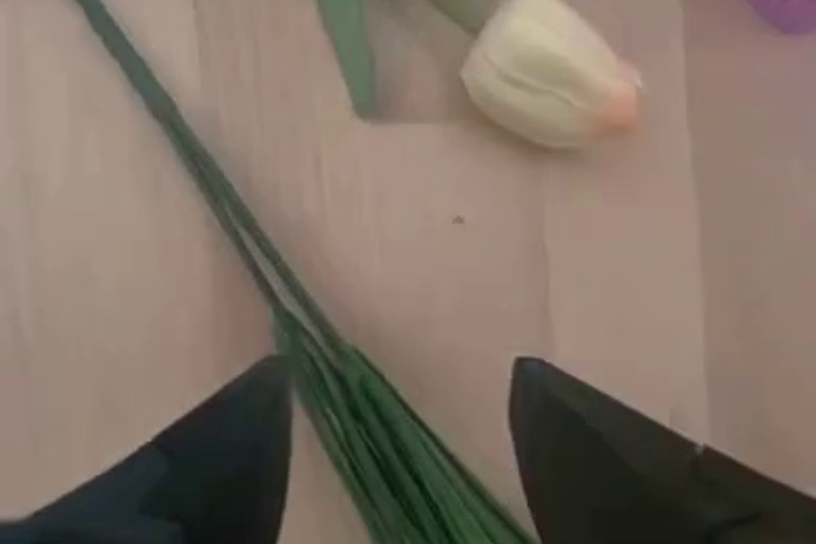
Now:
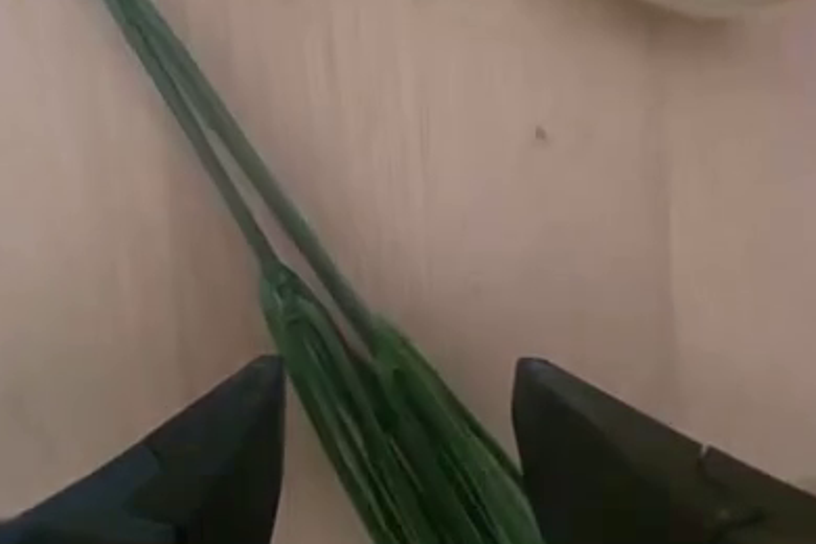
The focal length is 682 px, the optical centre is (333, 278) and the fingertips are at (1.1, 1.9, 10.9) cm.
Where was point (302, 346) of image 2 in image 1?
[299, 360]
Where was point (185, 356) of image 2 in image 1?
[220, 365]
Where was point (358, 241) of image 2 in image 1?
[336, 288]
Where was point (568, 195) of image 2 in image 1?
[478, 261]
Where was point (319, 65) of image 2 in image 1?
[309, 176]
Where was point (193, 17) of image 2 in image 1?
[227, 145]
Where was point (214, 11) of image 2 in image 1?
[241, 140]
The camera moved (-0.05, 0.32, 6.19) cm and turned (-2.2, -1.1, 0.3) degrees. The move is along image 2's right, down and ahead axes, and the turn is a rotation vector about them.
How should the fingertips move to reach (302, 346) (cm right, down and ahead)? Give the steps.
Same point in image 1: (299, 360)
Lens distortion: small, but there's too little parallax to triangulate reliably
Estimated depth ≈ 12.1 cm
Right of the camera = (x − centre x) × depth / focal length = (302 − 333) × 12.1 / 682 = -0.5 cm
Down from the camera = (y − centre y) × depth / focal length = (346 − 278) × 12.1 / 682 = 1.2 cm
Offset = (right, down, depth) − fingertips = (-0.5, 1.2, 12.1) − (1.1, 1.9, 10.9) = (-1.6, -0.7, 1.2) cm
Between the fingers? maybe
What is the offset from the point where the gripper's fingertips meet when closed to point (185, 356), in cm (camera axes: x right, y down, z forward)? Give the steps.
Same point in image 1: (220, 365)
Lens distortion: small
Without the rotation = (220, 365) rotated by (2.2, 1.1, -0.3) degrees = (234, 339)
Shift in x = 234 − 185 = 49 px
Pixels from centre = 234 − 333 = -99 px
Depth = (focal length × move right − pixels from centre × move ahead) / shift = (682 × (-0.05) − (-99) × 6.19) / 49 = (-34.1 − (-612.81)) / 49 = 578.71 / 49 = 11.8 cm
Right of the camera = (x − centre x) × depth / focal length = (185 − 333) × 11.8 / 682 = -2.6 cm
Down from the camera = (y − centre y) × depth / focal length = (356 − 278) × 11.8 / 682 = 1.3 cm
Offset = (right, down, depth) − fingertips = (-2.6, 1.3, 11.8) − (1.1, 1.9, 10.9) = (-3.7, -0.6, 0.9) cm
Between the fingers? maybe
